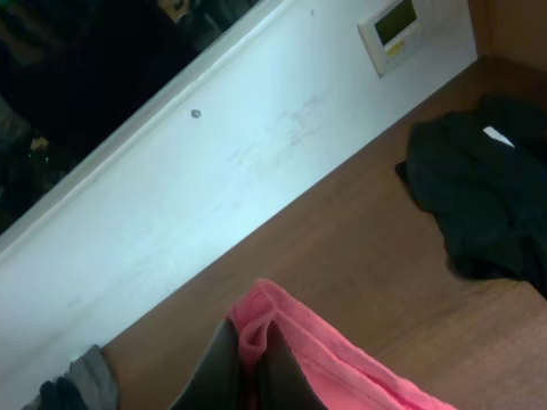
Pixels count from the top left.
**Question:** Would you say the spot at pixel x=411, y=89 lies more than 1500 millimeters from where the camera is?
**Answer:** no

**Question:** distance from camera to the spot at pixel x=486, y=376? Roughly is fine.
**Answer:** 522 millimeters

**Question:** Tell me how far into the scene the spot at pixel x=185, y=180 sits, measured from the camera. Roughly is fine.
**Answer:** 774 millimeters

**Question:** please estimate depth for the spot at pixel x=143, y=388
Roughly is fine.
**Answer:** 811 millimeters

